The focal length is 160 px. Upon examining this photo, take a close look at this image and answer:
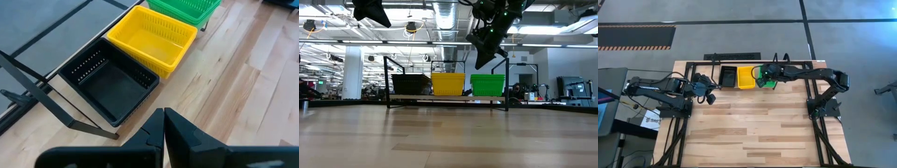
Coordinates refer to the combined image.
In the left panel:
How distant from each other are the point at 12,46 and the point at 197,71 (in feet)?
6.650

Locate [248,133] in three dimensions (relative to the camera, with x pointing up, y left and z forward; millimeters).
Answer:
(-105, -210, 337)

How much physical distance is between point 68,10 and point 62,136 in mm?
2028

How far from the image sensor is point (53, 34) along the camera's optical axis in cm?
172.1

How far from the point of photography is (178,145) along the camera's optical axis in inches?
2.73

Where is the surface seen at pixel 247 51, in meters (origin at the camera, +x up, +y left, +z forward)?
(0.090, -0.274, 0.448)

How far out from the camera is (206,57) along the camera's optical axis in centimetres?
44.0

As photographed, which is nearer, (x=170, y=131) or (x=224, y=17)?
(x=170, y=131)

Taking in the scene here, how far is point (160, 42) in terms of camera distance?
1.277 ft

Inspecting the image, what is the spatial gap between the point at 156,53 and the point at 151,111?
0.134m

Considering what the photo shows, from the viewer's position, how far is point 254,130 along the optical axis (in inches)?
13.38

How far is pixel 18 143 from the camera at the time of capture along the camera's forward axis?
334 mm

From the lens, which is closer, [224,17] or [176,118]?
[176,118]

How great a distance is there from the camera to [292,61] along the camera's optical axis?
0.428m

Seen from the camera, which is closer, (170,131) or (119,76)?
(170,131)

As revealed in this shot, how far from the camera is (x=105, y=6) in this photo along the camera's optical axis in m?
1.938

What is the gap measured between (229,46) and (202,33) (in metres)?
0.086
